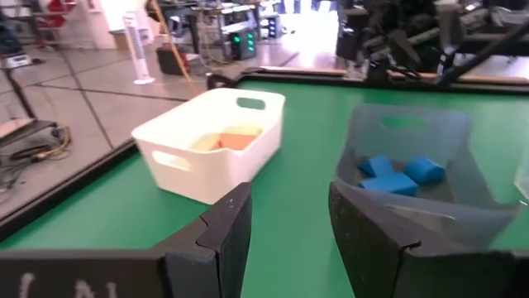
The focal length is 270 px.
the blue block at <395, 183> L/R of the jaws: right
the white bin at <207, 173> left/right of gripper: left
end effector advance needed to reach the blue block at <395, 183>: 7.4 inches
